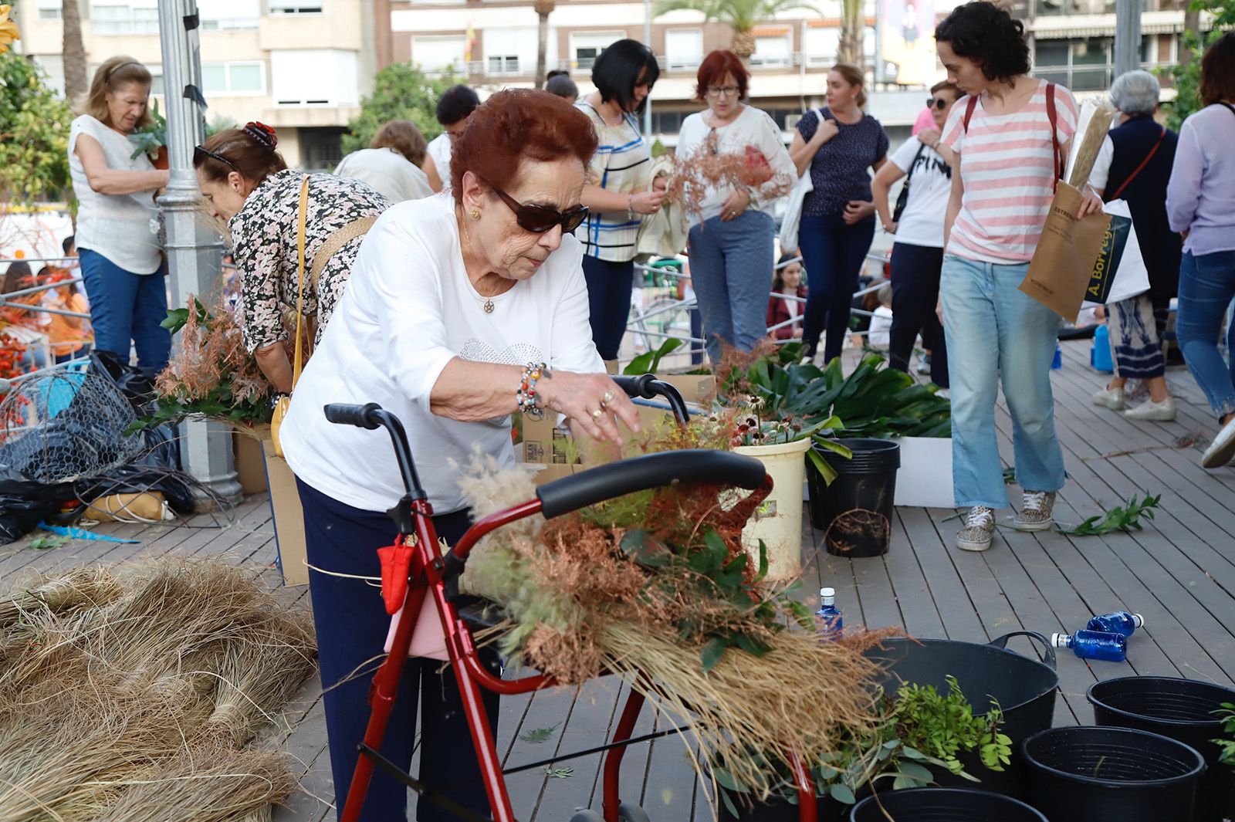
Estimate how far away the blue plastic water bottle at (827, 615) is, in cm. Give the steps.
Opposite edges: (821, 588), (836, 638)
Actual size ≈ 8.8 cm
Size in pixels = sqrt((836 - 821)^2 + (638 - 588)^2) = 52 px
Focal length ≈ 1260 px
Distance = focal length * actual size / size in pixels = 1260 * 8.8 / 52 = 213.2 cm
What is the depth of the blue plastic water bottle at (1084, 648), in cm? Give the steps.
Opposite edges: (1051, 641), (1126, 648)
Actual size ≈ 24.3 cm
Size in pixels = sqrt((1126 - 1051)^2 + (648 - 641)^2) = 75 px
Distance = focal length * actual size / size in pixels = 1260 * 24.3 / 75 = 408.2 cm
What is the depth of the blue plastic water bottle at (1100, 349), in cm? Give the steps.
Opposite edges: (1102, 324), (1102, 373)
Actual size ≈ 39.5 cm
Size in pixels = 373 - 324 = 49 px
Distance = focal length * actual size / size in pixels = 1260 * 39.5 / 49 = 1015.7 cm
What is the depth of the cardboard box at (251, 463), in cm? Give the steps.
Opposite edges: (243, 432), (254, 494)
Actual size ≈ 33.6 cm
Size in pixels = sqrt((254 - 243)^2 + (494 - 432)^2) = 63 px
Distance = focal length * actual size / size in pixels = 1260 * 33.6 / 63 = 672.0 cm
